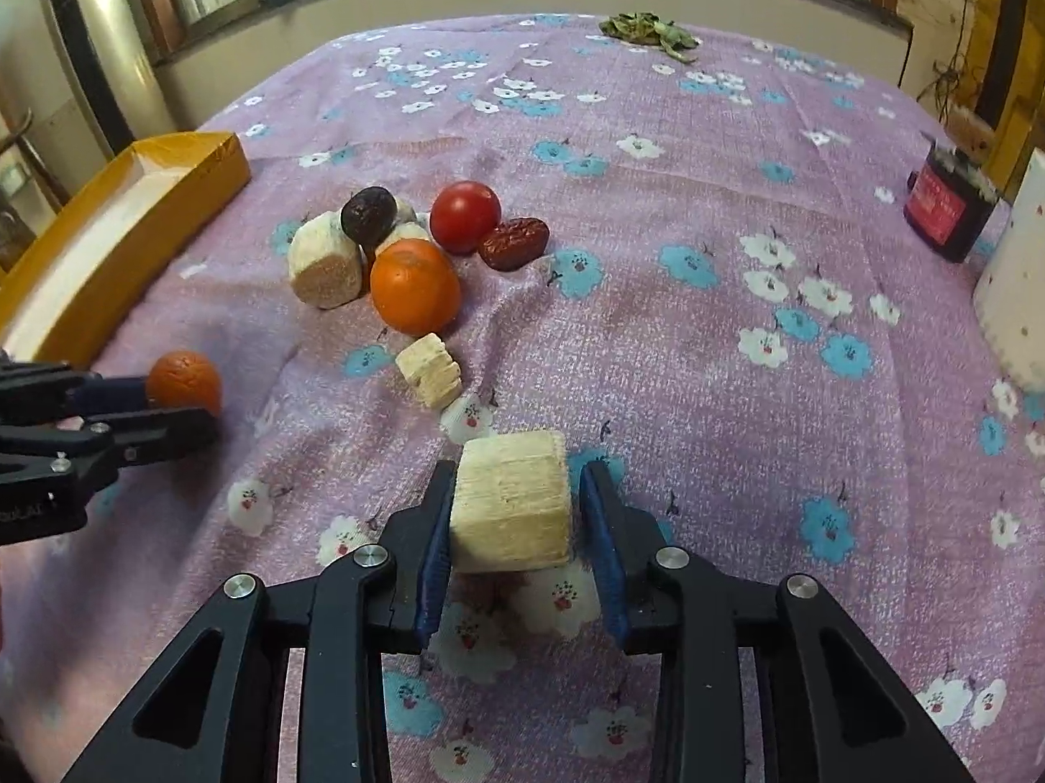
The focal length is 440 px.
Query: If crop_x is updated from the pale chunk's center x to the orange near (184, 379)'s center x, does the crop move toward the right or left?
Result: left
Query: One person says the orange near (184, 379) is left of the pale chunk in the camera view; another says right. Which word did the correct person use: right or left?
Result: left
